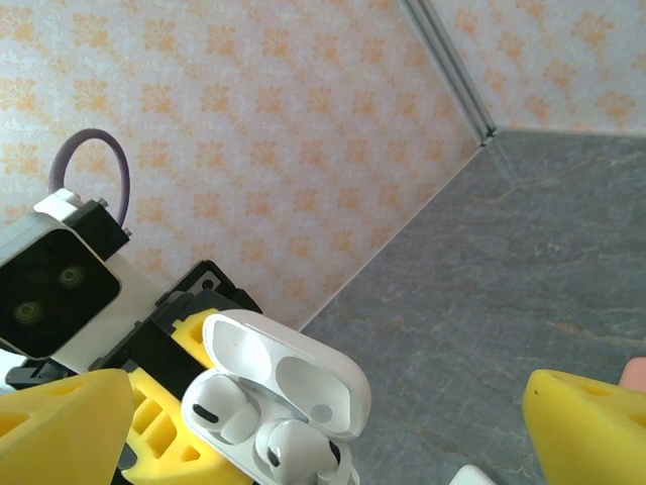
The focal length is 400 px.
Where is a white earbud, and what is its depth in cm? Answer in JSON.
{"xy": [299, 454], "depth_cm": 10.1}
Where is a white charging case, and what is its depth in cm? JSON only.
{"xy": [295, 378], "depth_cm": 11.0}
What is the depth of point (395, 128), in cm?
81.5
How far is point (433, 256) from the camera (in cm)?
67.2
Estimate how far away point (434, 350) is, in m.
0.538
